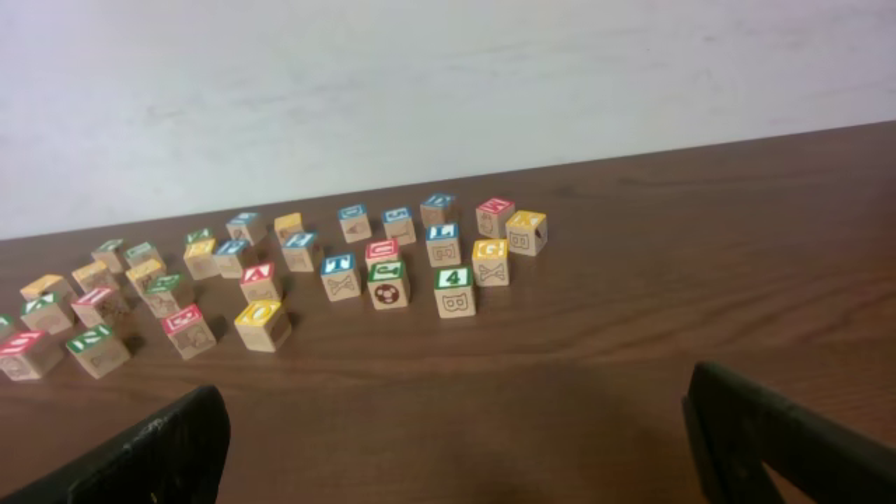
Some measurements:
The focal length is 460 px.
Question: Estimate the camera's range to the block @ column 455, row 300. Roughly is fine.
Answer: 37 centimetres from the camera.

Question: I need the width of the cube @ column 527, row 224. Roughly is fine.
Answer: I'd say 4 centimetres.

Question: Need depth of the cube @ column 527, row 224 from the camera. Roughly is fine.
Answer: I'd estimate 42 centimetres.

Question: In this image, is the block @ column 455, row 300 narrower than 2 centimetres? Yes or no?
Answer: No.

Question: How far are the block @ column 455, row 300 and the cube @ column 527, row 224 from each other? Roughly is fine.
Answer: Roughly 11 centimetres in a straight line.

